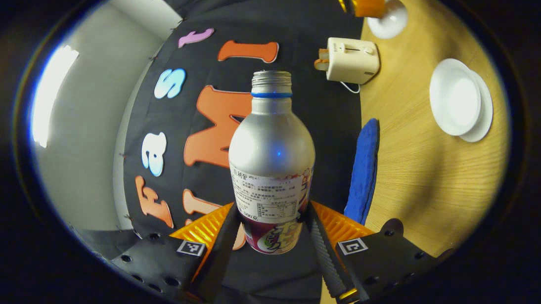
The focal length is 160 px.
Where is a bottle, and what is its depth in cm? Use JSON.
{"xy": [272, 149], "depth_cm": 8.4}
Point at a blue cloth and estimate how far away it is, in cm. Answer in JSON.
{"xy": [364, 166], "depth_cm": 31.7}
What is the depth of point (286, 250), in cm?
11.5
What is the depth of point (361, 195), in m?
0.285
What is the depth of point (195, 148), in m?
0.503
